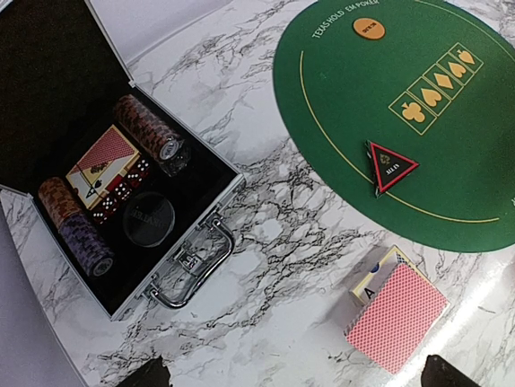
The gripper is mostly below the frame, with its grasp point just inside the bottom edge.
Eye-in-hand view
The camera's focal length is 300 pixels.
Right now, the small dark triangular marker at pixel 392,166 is 281 millimeters from the gripper tips.
